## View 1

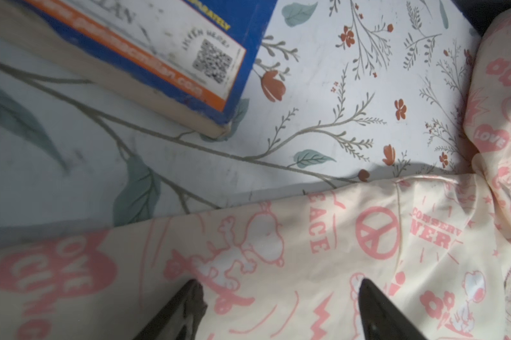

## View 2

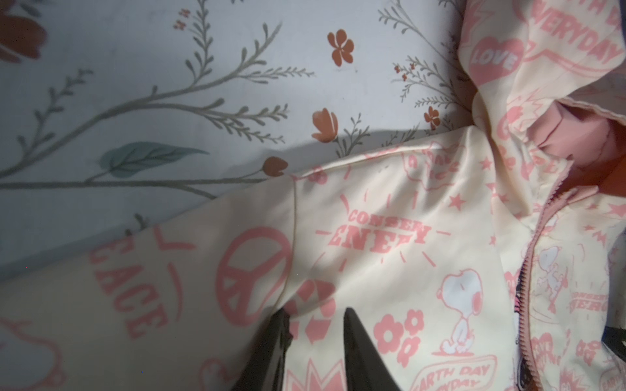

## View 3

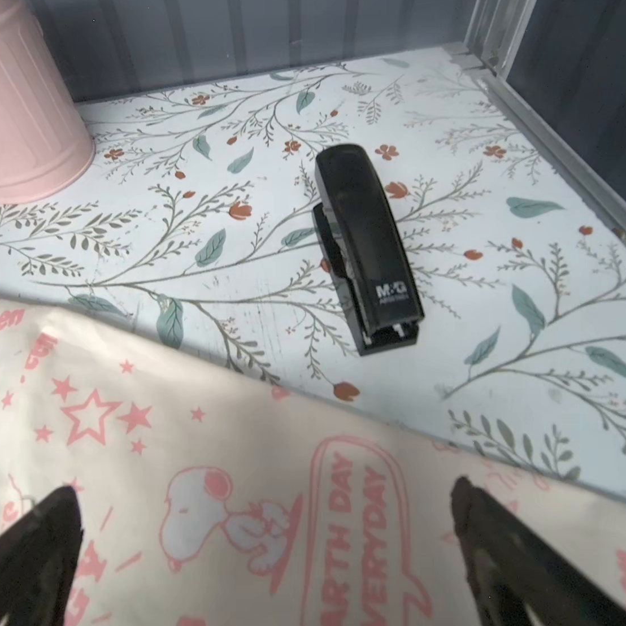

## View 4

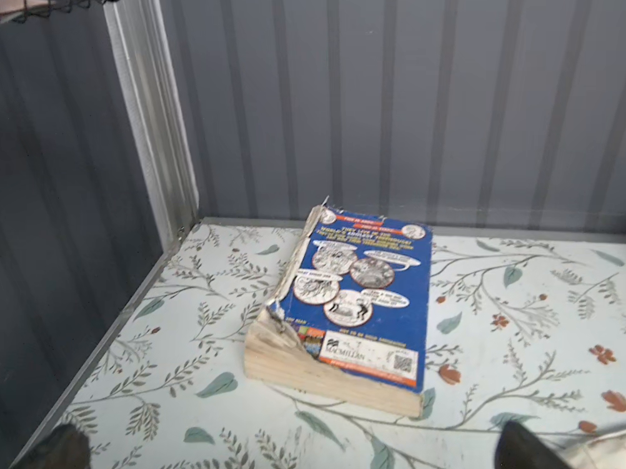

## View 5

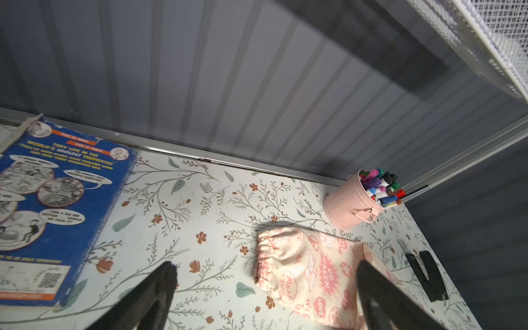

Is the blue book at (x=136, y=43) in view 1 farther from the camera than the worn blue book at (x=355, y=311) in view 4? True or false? False
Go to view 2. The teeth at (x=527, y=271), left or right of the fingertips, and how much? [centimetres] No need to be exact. right 17
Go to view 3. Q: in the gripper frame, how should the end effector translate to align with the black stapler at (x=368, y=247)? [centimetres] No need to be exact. right 4, up 2
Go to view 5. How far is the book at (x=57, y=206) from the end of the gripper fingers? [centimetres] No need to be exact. 27
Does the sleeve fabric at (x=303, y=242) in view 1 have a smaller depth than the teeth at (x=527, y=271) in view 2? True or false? True
